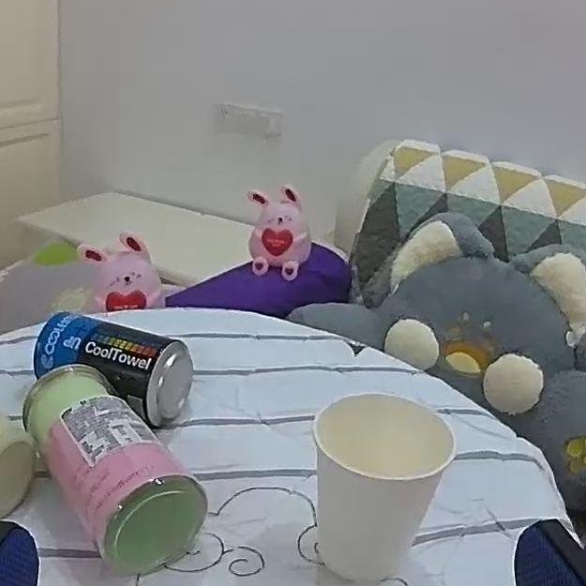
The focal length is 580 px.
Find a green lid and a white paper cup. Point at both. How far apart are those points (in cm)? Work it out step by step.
Green lid: pixel (157, 522), depth ~ 29.3 cm
White paper cup: pixel (386, 451), depth ~ 31.8 cm
Difference in the image plane ~ 12.9 cm
Depth difference = 31.8 - 29.3 = 2.5 cm
Total distance = sqrt(difference in the image plane**2 + depth difference**2) = sqrt(12.9**2 + 2.5**2) = 13.1 cm
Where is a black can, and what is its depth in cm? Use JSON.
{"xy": [146, 370], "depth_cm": 39.2}
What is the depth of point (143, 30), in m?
1.57
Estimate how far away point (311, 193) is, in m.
1.45
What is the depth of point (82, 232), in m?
1.55
